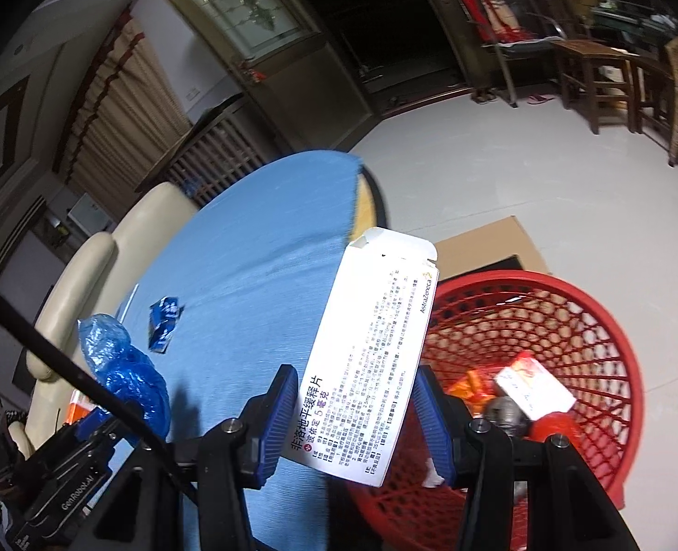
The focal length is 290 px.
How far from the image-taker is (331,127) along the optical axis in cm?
195.2

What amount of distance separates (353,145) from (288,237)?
206.5 centimetres

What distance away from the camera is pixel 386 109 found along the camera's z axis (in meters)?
2.36

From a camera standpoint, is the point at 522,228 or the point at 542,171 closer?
the point at 522,228

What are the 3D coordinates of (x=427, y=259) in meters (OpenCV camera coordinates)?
(0.040, -0.008, 0.124)

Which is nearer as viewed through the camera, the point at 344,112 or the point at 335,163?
the point at 335,163

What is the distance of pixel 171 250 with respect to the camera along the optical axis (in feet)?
2.33

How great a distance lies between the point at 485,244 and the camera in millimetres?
393

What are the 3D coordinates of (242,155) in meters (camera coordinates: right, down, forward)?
(-0.757, -0.946, 1.999)

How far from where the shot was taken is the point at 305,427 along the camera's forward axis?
10.2 cm

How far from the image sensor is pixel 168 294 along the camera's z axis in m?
0.49

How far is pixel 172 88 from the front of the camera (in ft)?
6.76

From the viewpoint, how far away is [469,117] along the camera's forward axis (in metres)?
1.60

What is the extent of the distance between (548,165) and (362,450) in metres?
1.44

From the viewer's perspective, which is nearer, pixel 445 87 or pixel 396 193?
pixel 396 193

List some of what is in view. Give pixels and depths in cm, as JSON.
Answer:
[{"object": "basket", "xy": [593, 339], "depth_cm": 15.8}, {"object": "blue bag", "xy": [125, 372], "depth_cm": 17.1}, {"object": "long white medicine box", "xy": [375, 349], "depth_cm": 11.0}, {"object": "flat cardboard sheet", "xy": [486, 247], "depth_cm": 39.0}]

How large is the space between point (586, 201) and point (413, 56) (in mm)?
3016

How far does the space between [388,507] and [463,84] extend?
2.91 metres
